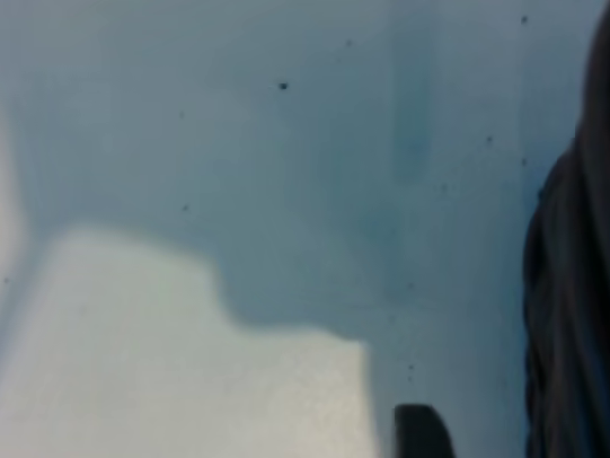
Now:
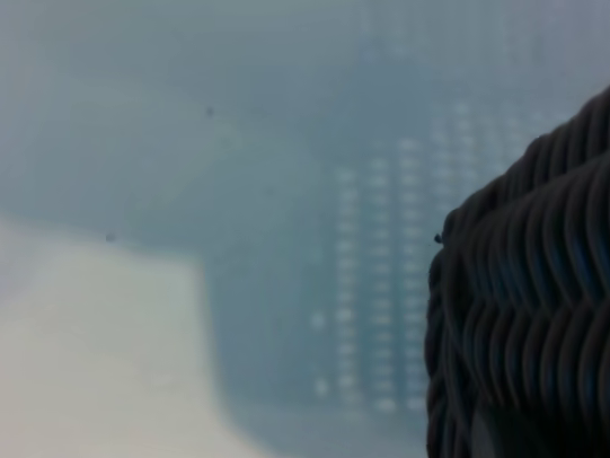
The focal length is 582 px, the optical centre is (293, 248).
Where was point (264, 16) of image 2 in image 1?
out of view
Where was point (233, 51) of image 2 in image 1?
out of view
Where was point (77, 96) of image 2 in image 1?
out of view
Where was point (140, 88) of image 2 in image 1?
out of view
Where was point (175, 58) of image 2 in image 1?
out of view
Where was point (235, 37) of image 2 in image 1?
out of view
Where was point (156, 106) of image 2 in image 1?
out of view
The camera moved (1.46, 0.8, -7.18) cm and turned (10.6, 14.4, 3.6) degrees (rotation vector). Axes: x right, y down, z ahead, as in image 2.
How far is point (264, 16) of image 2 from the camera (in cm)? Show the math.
Match in image 1: out of view, so can't triangulate
Depth ≈ 19.2 cm
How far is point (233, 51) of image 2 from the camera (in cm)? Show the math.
Match in image 1: out of view, so can't triangulate
Depth ≈ 19.0 cm
